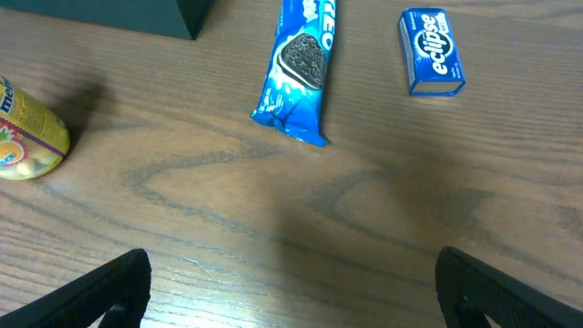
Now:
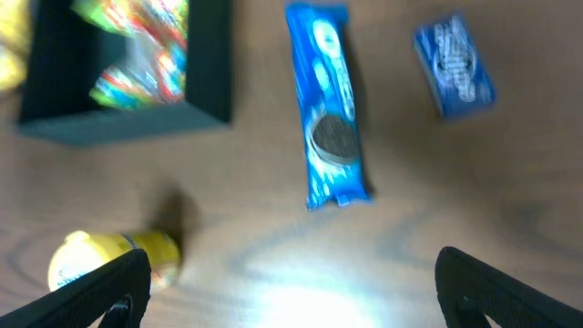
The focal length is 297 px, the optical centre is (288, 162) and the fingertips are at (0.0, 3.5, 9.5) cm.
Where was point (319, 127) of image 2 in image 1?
[292, 42]
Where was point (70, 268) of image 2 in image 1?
out of view
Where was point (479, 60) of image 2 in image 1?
[455, 49]
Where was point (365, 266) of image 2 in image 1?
[292, 214]
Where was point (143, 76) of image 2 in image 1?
out of view
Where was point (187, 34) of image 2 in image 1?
out of view
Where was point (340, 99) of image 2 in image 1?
[321, 25]
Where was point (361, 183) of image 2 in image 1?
[316, 117]
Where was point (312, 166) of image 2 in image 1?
[271, 78]
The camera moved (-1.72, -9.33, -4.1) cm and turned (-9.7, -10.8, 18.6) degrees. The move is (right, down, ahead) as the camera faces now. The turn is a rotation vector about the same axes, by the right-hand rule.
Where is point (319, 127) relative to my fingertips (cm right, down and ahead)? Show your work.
In image 1: (292, 42)
Lens distortion: small
With the camera's turn undone = (292, 42) rotated by (9.7, 10.8, -18.6) degrees = (299, -26)
Disparity in y = -26 - 127 = -153 px
Pixels from centre = -26 - 162 = -188 px
Depth = (focal length × move down - pixels from centre × move ahead) / disparity = (297 × (-9.33) - (-188) × (-4.1)) / (-153) = (-2771.01 - 770.8) / (-153) = -3541.81 / (-153) = 23.1 cm
Right of the camera = (x - centre x) × depth / focal length = (319 - 288) × 23.1 / 297 = 2.4 cm
Down from the camera = (y - centre y) × depth / focal length = (127 - 162) × 23.1 / 297 = -2.7 cm
From the fingertips = (right, down, depth) - fingertips = (2.4, -2.7, 23.1) - (0.0, 3.5, 9.5) = (2.4, -6.2, 13.6) cm
Between the fingers? no
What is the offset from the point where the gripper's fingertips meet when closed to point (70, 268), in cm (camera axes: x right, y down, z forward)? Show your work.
In image 1: out of view, so can't triangulate
Depth by eye ≈ 21.2 cm
Right of the camera ≈ -15.8 cm
Down from the camera ≈ 7.7 cm
From the fingertips = (right, down, depth) - fingertips = (-15.8, 7.7, 21.2) - (0.0, 3.5, 9.5) = (-15.8, 4.2, 11.7) cm
Between the fingers? no
